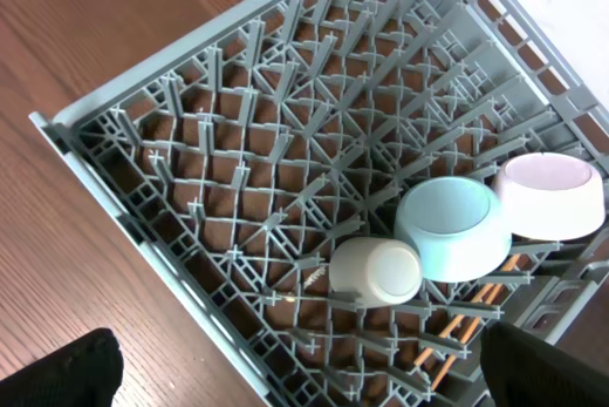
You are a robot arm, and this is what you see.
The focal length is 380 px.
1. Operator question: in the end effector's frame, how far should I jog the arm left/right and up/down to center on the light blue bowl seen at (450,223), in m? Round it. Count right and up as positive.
[0.15, -0.10]
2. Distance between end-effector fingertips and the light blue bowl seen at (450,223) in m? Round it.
0.31
